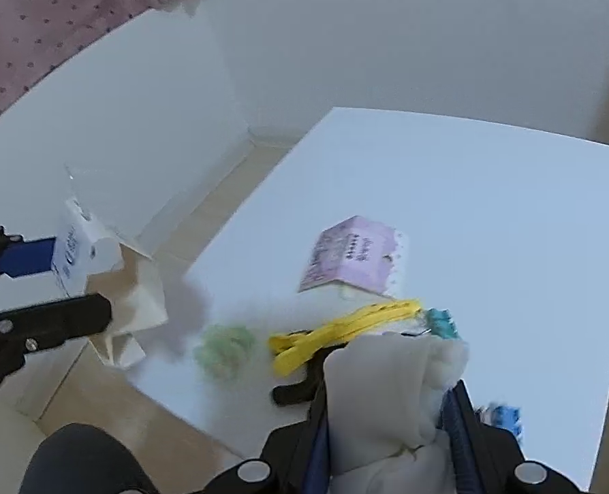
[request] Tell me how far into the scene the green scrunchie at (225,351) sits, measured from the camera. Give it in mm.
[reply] 299 millimeters
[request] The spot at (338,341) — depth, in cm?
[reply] 26.4 centimeters
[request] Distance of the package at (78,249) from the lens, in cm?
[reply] 17.1 centimeters
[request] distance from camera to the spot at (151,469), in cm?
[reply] 78.3 centimeters
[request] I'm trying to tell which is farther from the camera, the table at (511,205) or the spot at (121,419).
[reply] the spot at (121,419)
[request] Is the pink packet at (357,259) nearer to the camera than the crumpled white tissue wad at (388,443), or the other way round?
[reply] the crumpled white tissue wad
